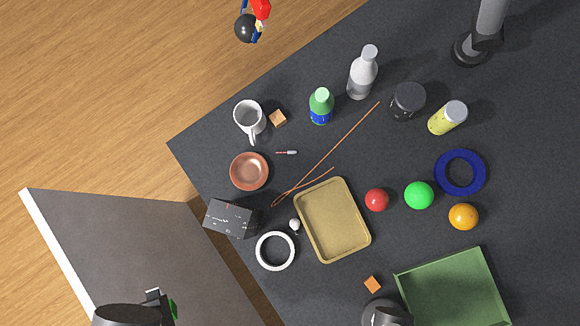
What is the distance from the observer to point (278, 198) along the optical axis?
0.971 m

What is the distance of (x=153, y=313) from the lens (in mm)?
496

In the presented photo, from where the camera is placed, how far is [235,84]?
5.994 ft

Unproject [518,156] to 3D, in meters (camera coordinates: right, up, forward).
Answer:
(0.558, 0.016, 0.945)

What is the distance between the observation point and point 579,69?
96.2 cm

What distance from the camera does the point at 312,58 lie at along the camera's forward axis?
1016 mm

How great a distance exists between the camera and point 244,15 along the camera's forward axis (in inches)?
34.81

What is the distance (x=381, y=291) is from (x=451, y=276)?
16.8 cm

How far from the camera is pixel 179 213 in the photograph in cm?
158.5

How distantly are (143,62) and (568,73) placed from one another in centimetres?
169.9

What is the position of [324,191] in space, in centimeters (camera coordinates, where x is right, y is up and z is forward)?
(8.5, -7.1, 96.4)

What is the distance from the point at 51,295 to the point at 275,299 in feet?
4.469

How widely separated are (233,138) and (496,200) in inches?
26.32

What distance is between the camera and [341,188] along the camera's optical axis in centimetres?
96.2

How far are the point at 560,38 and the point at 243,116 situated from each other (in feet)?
2.716

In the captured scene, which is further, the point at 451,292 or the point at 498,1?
the point at 451,292

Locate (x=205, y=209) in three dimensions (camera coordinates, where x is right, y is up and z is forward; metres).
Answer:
(-0.388, -0.213, 1.758)

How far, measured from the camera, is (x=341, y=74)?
1004 millimetres

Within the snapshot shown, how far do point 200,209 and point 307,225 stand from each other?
0.938 meters
